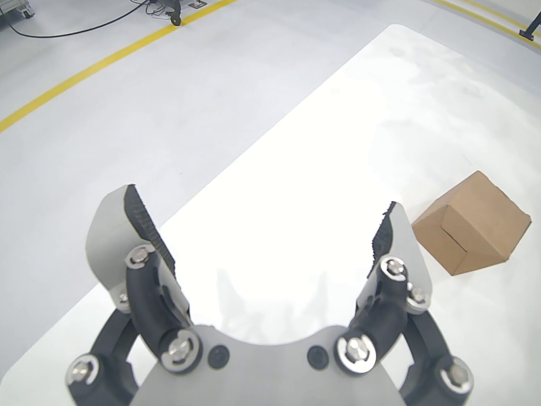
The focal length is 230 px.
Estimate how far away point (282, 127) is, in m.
0.391
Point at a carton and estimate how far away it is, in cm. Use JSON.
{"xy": [471, 223], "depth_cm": 23.7}
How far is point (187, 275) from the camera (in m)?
0.268
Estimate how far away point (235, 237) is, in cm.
29.5
